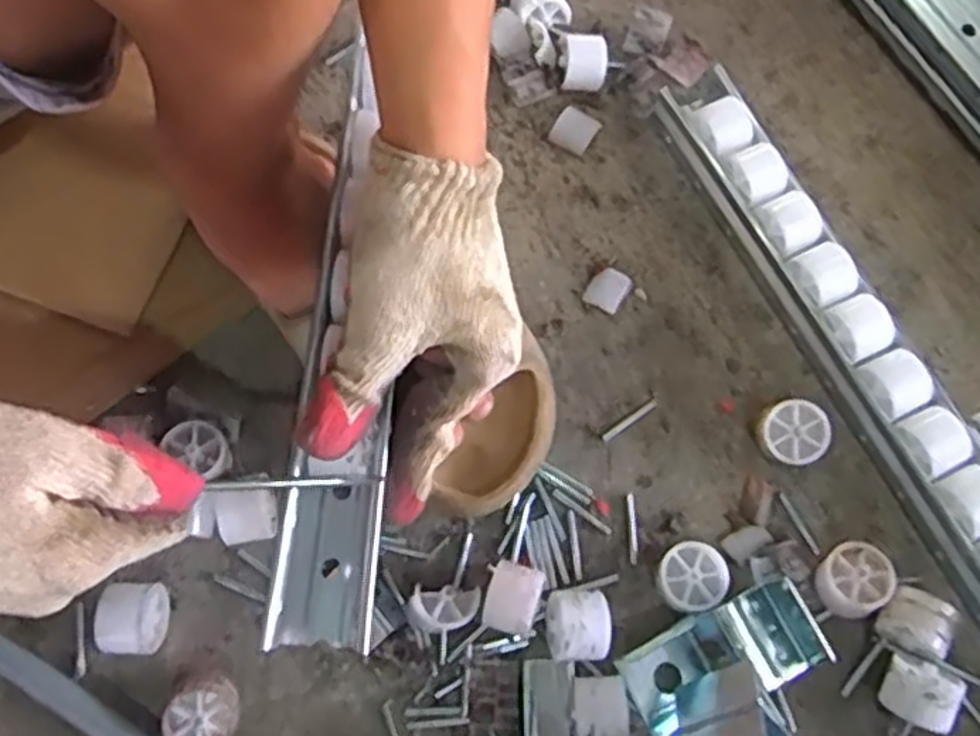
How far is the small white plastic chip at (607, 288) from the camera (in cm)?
51.8
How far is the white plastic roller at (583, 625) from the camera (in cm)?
44.7
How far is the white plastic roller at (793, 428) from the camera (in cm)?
48.3
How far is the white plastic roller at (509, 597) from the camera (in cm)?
44.8
